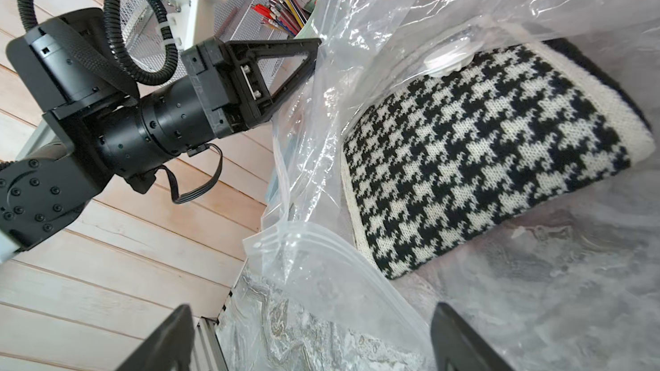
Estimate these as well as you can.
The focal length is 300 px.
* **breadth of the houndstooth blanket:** 12.4 centimeters
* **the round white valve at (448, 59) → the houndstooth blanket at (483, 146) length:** 8.4 centimeters
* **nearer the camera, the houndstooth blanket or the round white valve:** The houndstooth blanket
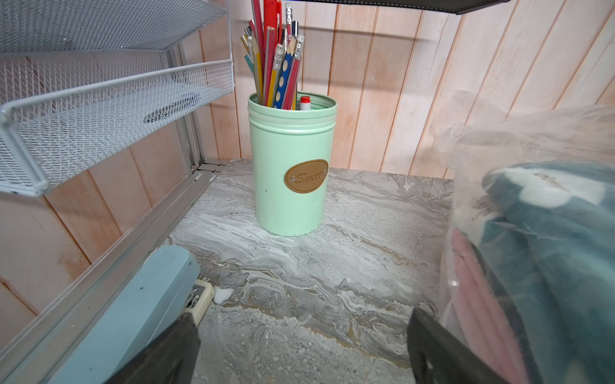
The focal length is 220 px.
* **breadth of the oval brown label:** 3.9 centimeters
